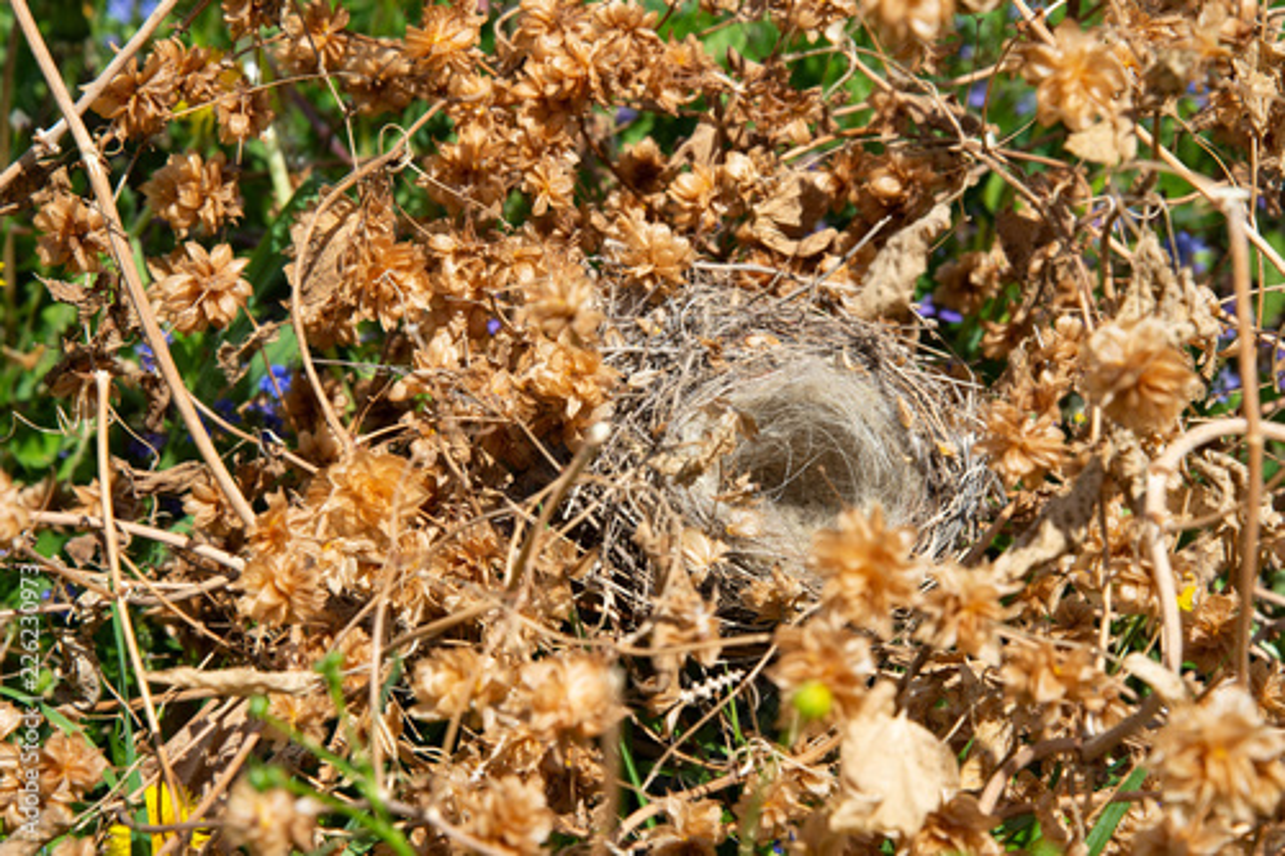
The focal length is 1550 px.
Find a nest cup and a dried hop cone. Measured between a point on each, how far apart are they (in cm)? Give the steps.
Nest cup: pixel (772, 438), depth ≈ 55.3 cm
Dried hop cone: pixel (1139, 376), depth ≈ 36.1 cm
Difference in the image plane ≈ 7.2 cm
Depth difference = 55.3 - 36.1 = 19.2 cm
Distance = sqrt(difference in the image plane^2 + depth difference^2) = sqrt(7.2^2 + 19.2^2) = 20.5 cm
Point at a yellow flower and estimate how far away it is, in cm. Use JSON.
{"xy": [158, 818], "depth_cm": 46.3}
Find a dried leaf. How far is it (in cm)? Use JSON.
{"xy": [890, 772], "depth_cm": 35.7}
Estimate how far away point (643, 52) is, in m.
0.500
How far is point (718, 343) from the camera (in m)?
0.512
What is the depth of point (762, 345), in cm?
52.2
